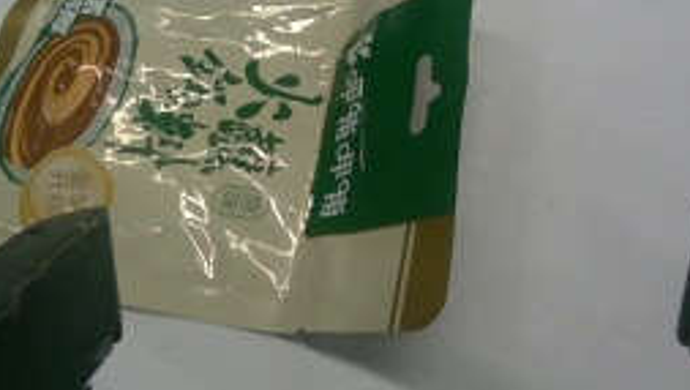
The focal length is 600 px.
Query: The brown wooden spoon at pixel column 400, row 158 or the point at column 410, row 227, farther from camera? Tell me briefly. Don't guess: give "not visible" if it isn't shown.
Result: not visible
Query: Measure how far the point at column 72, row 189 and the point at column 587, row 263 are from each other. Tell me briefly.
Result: Best guess: 15 cm.
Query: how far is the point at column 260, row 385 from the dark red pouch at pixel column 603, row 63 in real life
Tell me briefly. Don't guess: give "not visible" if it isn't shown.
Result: not visible
